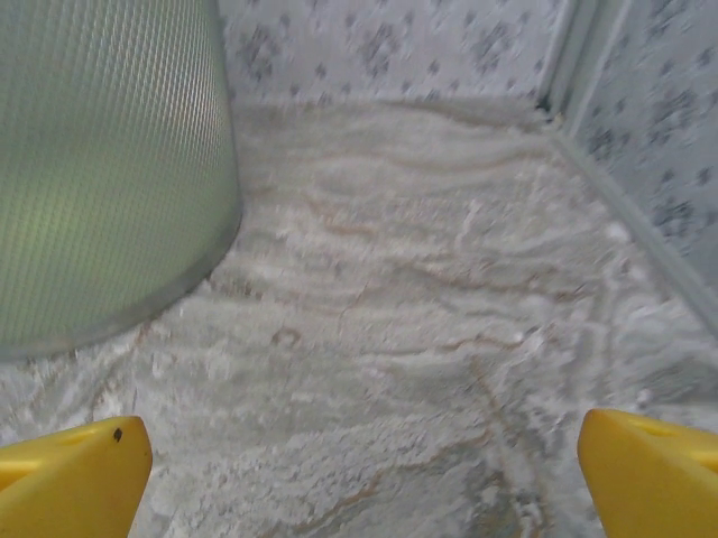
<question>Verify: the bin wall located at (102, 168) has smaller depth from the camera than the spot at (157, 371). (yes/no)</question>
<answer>yes</answer>
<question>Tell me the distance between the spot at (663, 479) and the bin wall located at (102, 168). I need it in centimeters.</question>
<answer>That's roughly 19.2cm.</answer>
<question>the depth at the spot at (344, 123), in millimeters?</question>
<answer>Roughly 393mm from the viewpoint.</answer>
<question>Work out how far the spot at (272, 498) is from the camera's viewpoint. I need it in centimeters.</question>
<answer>It's 17.7cm away.</answer>
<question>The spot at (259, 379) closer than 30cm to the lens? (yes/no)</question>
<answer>yes</answer>
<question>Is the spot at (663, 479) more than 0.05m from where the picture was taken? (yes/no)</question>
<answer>yes</answer>
